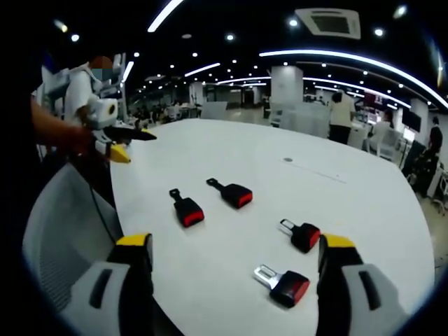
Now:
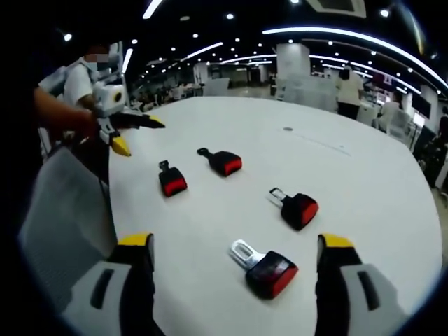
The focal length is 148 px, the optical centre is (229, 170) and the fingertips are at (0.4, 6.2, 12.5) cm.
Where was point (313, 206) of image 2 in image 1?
[317, 232]
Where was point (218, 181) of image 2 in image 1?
[231, 213]
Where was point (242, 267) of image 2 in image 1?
[266, 287]
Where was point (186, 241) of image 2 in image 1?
[212, 269]
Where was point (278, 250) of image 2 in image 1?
[293, 269]
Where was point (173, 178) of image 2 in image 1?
[191, 210]
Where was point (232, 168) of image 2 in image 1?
[244, 201]
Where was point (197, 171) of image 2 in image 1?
[210, 203]
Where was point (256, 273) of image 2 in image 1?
[278, 289]
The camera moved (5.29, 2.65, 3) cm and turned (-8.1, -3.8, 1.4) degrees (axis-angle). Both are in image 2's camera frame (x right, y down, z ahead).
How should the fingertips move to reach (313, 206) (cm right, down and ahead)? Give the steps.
In image 1: (317, 232)
Lens distortion: too large to triangulate
Depth ≈ 19.0 cm
Right of the camera ≈ 12.7 cm
Down from the camera ≈ 5.3 cm
From the fingertips = (right, down, depth) - fingertips = (12.7, 5.3, 19.0) - (0.4, 6.2, 12.5) = (12.3, -0.9, 6.5) cm
Between the fingers? no
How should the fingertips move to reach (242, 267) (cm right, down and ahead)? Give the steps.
In image 1: (266, 287)
Lens distortion: too large to triangulate
Depth ≈ 15.8 cm
Right of the camera ≈ 1.7 cm
Down from the camera ≈ 12.3 cm
From the fingertips = (right, down, depth) - fingertips = (1.7, 12.3, 15.8) - (0.4, 6.2, 12.5) = (1.3, 6.1, 3.3) cm
Between the fingers? no
